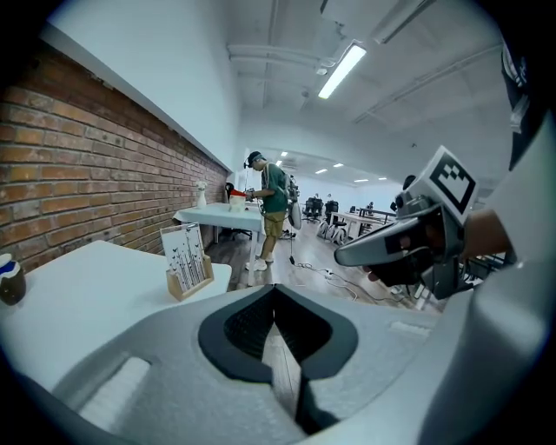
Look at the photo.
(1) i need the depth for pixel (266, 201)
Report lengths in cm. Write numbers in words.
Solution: one hundred sixty-three centimetres
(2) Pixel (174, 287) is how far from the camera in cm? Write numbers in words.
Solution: twenty centimetres
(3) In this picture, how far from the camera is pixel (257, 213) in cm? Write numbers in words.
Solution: one hundred forty-nine centimetres
